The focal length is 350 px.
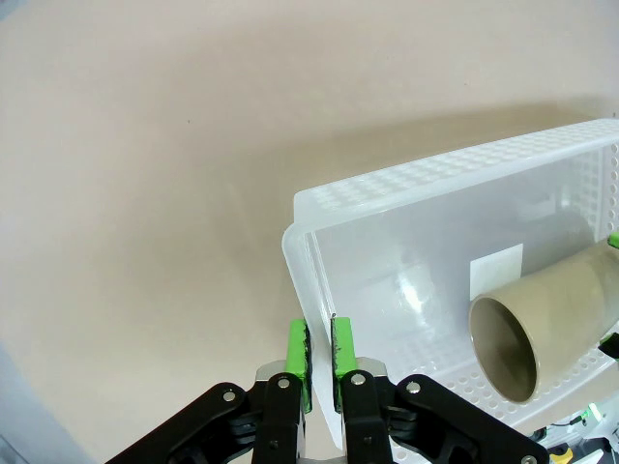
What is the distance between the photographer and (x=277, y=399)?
94 millimetres

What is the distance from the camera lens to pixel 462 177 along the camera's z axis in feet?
0.438

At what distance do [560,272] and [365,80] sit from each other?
0.189 m

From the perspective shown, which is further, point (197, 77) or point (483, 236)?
point (483, 236)

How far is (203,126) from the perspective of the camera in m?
0.211

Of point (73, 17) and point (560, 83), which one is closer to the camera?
point (73, 17)

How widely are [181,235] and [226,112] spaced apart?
3.65 inches

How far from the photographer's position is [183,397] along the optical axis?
0.308 m

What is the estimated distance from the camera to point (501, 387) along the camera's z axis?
214 mm

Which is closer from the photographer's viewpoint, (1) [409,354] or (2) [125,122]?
(2) [125,122]

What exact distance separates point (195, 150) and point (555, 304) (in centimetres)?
25.8

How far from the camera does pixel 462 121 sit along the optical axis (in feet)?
0.693

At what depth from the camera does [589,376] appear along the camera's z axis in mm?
212

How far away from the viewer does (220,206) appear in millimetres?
232

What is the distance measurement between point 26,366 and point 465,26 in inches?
21.52

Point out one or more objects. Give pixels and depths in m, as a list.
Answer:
- basket wall (314, 291): 0.138 m

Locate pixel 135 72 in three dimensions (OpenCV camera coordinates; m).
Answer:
(-0.114, -0.109, 0.194)

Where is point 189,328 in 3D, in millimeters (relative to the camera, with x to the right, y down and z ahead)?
(-100, 76, 273)
